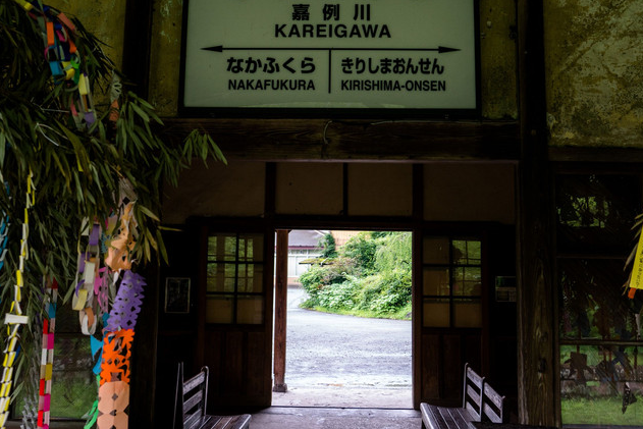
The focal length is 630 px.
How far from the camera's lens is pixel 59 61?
6.02ft

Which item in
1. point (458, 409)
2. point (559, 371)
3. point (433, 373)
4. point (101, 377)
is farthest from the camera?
point (433, 373)

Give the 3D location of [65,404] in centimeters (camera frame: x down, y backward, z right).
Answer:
(82, -285, -111)

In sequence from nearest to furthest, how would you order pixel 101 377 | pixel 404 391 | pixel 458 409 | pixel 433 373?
pixel 101 377, pixel 458 409, pixel 433 373, pixel 404 391

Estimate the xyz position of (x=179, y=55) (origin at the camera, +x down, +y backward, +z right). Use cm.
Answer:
(-75, -294, -67)

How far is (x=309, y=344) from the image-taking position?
13.0 metres

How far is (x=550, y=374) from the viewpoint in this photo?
9.01 ft

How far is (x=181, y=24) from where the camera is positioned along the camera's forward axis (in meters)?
2.94

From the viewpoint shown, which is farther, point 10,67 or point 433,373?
point 433,373

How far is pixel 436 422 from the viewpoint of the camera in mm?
4616

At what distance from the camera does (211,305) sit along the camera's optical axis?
22.3ft

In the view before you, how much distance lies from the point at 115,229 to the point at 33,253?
0.34 metres

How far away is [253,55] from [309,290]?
1902 cm

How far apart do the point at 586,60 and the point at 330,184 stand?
4.26m

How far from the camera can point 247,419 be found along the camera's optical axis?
500 centimetres

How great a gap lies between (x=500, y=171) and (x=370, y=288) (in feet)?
43.4

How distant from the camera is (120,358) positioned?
2.33 meters

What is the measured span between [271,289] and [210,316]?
69 centimetres

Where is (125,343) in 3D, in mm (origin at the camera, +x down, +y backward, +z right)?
(469, -2366, -715)

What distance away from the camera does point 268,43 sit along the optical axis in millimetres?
2906

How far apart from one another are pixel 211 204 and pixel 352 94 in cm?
415

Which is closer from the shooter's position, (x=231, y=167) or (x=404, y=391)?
(x=231, y=167)
